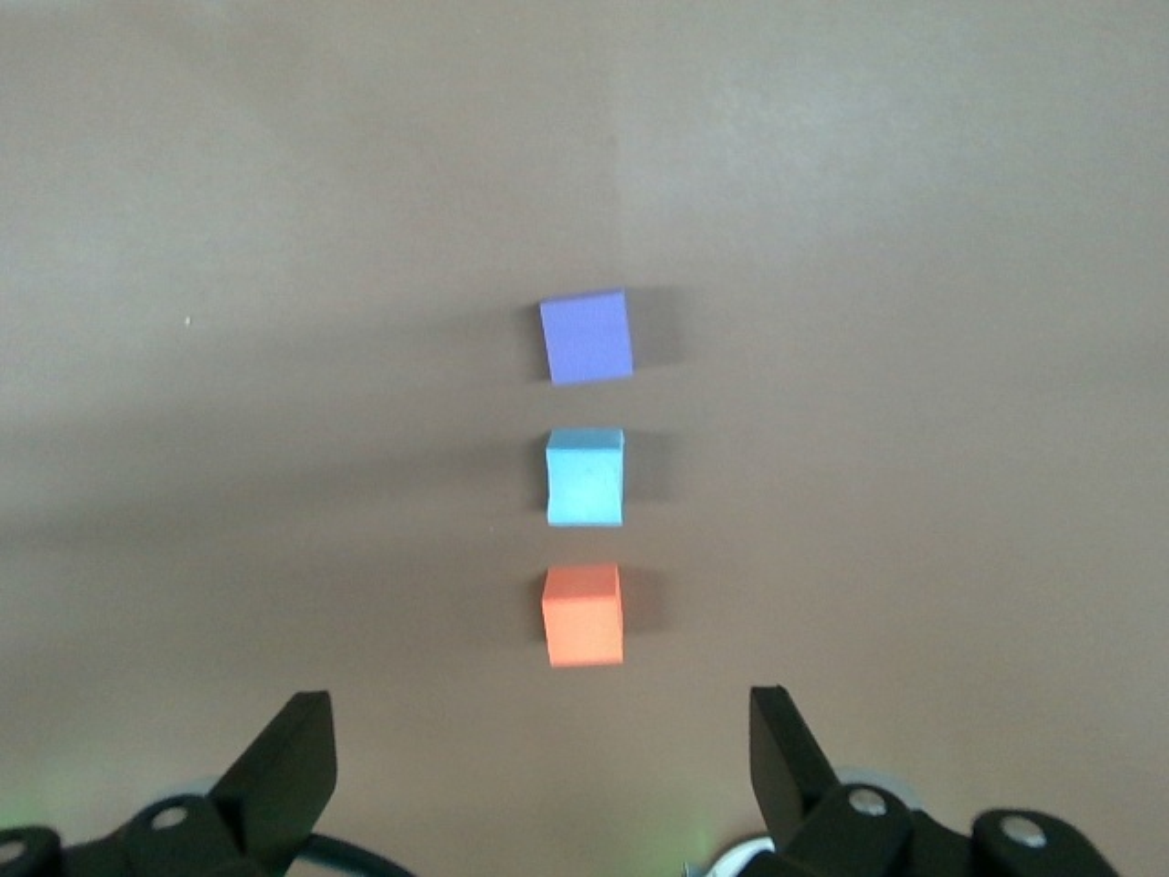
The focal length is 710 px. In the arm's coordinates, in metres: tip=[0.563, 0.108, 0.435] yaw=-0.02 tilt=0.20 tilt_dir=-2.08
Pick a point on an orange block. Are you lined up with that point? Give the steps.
Orange block: pixel (581, 594)
Where the gripper would land: (617, 375)
Error right in the picture ~ -0.030 m
Error up in the picture ~ -0.188 m
Picture right, in the arm's axes = (cos(yaw), sin(yaw)) = (cos(-0.02), sin(-0.02)) = (1.000, -0.020)
Picture up, in the arm's axes = (-sin(yaw), cos(yaw)) = (0.020, 1.000)
Move = error right * picture right + error up * picture up = -0.030 * (1.000, -0.020) + (-0.188) * (0.020, 1.000) = (-0.034, -0.187) m
Goal = tip + move = (0.563, 0.108) + (-0.034, -0.187) = (0.529, -0.079) m
Distance to move = sqrt((-0.034)**2 + (-0.187)**2) = 0.190 m
Lined up (within 0.02 m)? 0.190 >= 0.02, so no
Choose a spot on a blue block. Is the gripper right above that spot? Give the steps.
Blue block: pixel (587, 457)
Where the gripper would land: (617, 375)
Error right in the picture ~ -0.024 m
Error up in the picture ~ -0.066 m
Picture right, in the arm's axes = (cos(yaw), sin(yaw)) = (cos(-0.02), sin(-0.02)) = (1.000, -0.020)
Picture up, in the arm's axes = (-sin(yaw), cos(yaw)) = (0.020, 1.000)
Move = error right * picture right + error up * picture up = -0.024 * (1.000, -0.020) + (-0.066) * (0.020, 1.000) = (-0.025, -0.066) m
Goal = tip + move = (0.563, 0.108) + (-0.025, -0.066) = (0.538, 0.042) m
Distance to move = sqrt((-0.025)**2 + (-0.066)**2) = 0.071 m
Lined up (within 0.02 m)? 0.071 >= 0.02, so no
